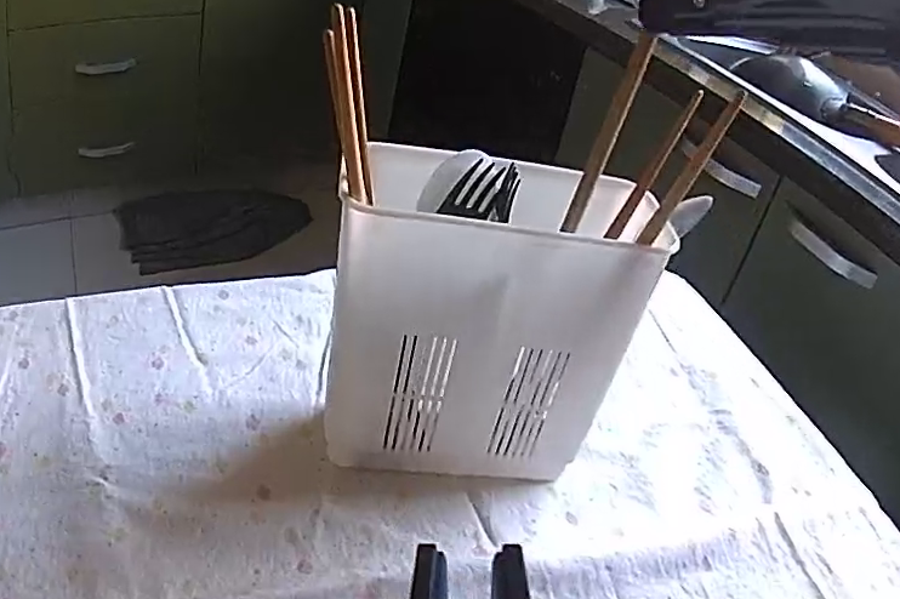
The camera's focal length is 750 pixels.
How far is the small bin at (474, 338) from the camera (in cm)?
33.8
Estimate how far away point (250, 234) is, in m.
1.818
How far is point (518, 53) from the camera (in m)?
1.171
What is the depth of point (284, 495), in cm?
37.0
